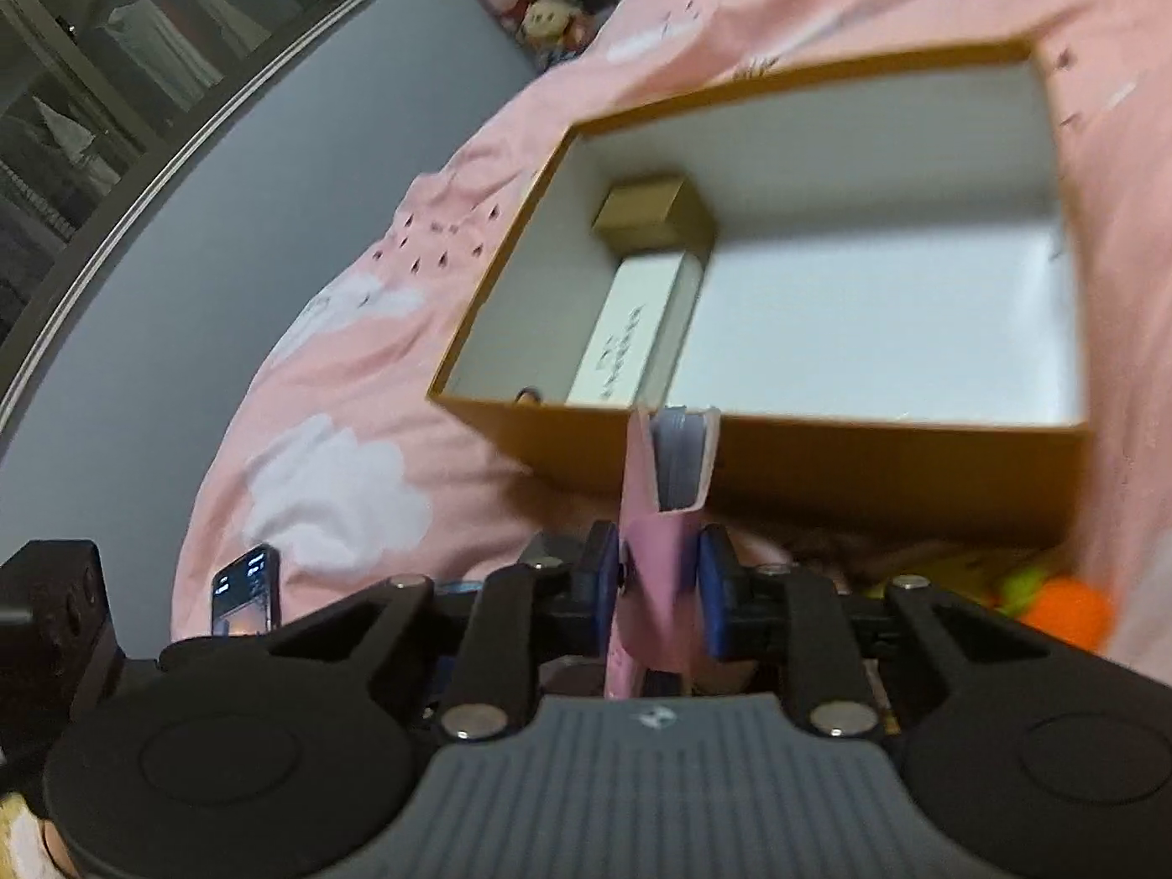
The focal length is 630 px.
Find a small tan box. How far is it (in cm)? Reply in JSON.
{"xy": [655, 216], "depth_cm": 39.5}
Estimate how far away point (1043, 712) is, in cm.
5.2
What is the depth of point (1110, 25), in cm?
33.5
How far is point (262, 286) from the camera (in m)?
1.262
